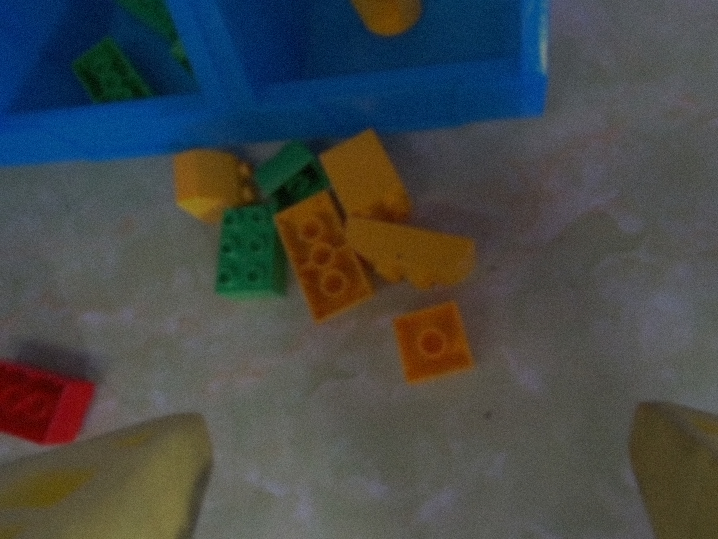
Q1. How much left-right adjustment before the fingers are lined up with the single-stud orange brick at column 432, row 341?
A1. 0.9 cm to the right

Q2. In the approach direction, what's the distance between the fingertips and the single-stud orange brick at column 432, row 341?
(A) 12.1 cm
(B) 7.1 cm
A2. A

